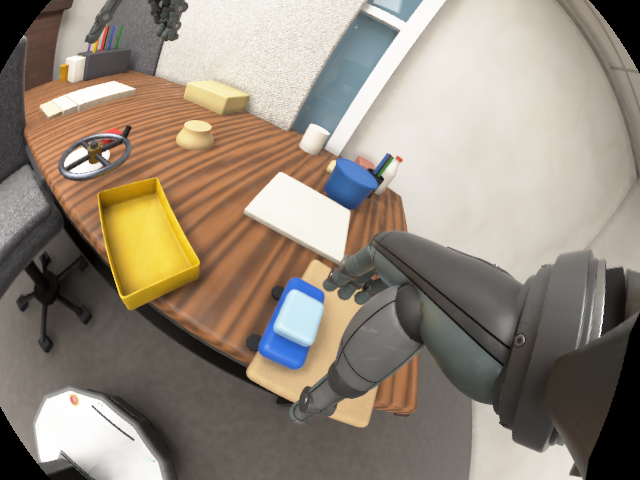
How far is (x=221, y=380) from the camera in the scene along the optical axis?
0.786m

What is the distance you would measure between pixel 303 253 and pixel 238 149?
445 millimetres

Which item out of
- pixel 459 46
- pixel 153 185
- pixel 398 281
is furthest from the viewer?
pixel 459 46

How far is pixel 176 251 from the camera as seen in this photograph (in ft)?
1.079

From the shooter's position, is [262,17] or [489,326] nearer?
[489,326]

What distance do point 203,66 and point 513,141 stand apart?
1779 millimetres

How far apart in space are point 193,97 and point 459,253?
45.80 inches

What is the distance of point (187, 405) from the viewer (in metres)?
0.624

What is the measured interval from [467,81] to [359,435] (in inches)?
76.94

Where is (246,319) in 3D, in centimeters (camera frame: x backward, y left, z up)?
(-32.5, 12.0, -13.0)

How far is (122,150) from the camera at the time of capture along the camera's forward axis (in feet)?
1.285

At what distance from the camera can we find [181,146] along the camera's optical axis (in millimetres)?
523

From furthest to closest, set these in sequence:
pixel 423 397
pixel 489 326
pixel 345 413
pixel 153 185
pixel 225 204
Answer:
pixel 423 397 → pixel 225 204 → pixel 153 185 → pixel 345 413 → pixel 489 326

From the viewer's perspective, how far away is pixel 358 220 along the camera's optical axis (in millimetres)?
709

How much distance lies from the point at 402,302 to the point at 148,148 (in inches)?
27.74

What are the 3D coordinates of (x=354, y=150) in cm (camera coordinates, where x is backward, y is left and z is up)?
(-110.6, -18.8, 48.7)

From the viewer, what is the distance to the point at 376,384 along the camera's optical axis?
8.9 cm

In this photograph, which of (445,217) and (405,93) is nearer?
(405,93)

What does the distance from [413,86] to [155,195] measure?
1.145 meters

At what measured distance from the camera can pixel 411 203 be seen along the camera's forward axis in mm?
1201

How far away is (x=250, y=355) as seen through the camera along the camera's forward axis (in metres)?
0.289

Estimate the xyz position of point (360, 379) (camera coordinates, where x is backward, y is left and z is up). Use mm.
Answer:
(-87, -19, -66)

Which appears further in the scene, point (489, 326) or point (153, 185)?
point (153, 185)
